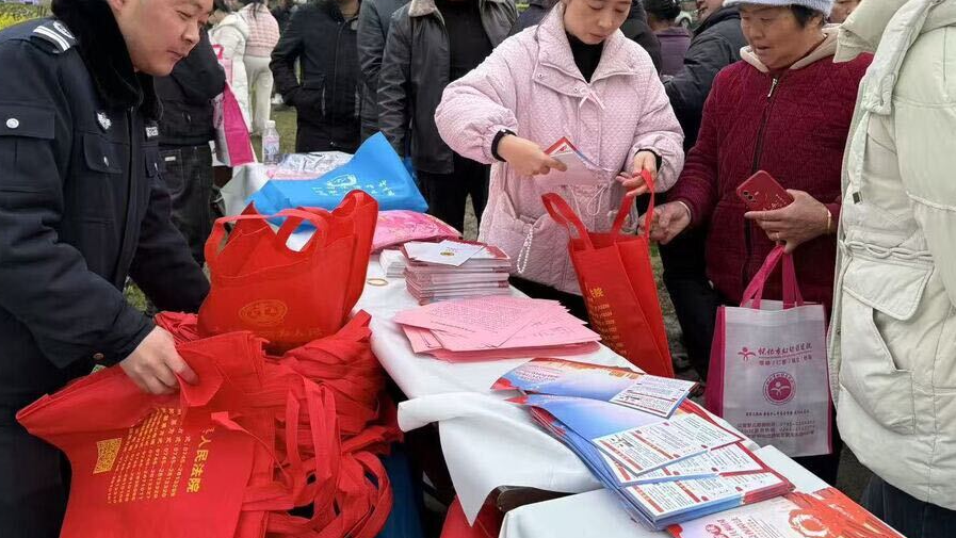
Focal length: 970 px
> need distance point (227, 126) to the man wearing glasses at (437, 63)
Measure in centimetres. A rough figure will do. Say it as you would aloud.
seventy centimetres
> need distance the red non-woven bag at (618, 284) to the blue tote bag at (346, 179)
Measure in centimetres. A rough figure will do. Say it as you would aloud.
ninety-four centimetres
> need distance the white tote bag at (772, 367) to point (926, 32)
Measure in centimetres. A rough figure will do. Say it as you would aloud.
seventy-two centimetres
